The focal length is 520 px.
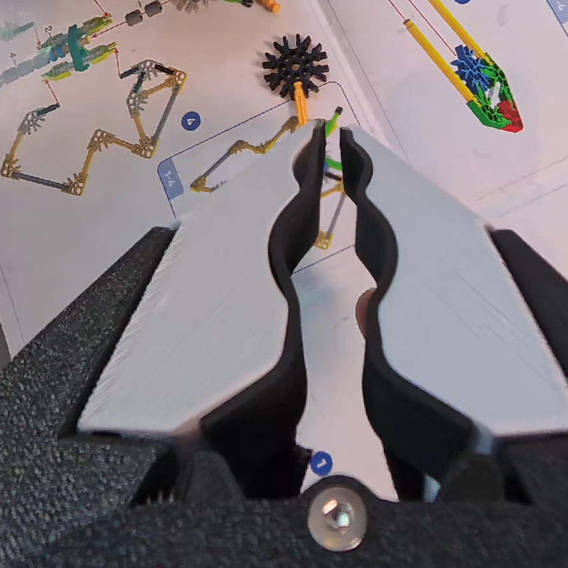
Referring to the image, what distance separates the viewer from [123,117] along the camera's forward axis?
0.603 ft

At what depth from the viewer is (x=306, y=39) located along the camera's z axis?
0.170 meters

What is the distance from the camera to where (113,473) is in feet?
0.219

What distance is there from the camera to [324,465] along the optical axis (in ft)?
0.567

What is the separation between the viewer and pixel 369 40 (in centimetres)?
16.6

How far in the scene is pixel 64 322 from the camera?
8.4 centimetres
